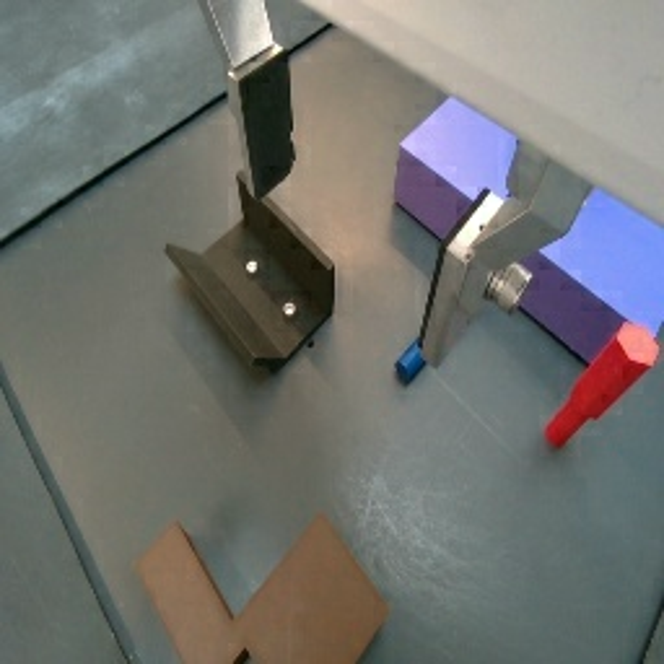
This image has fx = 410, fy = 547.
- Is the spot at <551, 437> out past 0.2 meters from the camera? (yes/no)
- yes
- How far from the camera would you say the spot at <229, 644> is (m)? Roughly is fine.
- about 0.23 meters
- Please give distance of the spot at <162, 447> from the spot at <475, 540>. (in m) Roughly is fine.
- about 0.23 meters
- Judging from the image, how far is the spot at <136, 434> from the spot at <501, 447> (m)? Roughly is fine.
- about 0.28 meters
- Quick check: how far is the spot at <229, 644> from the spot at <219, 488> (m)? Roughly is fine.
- about 0.09 meters
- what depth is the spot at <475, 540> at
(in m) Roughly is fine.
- about 0.28 meters
